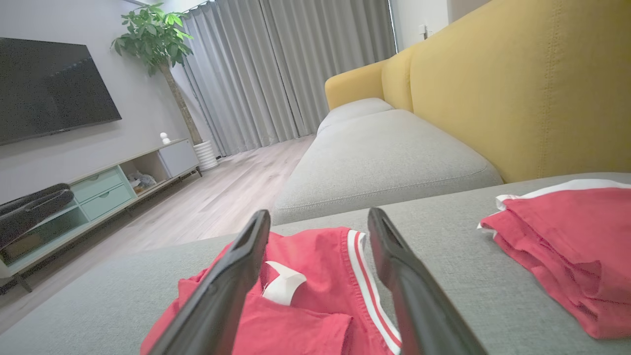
Which of the potted plant at (157,35) and the TV cabinet at (99,187) is the camera farther from?

the potted plant

Estimate how far the TV cabinet at (99,187) lies from the garment at (315,295) in the physical scene.

2.35 m

camera to the garment at (315,295) longer than camera to the point at (269,78)? Answer yes or no.

no

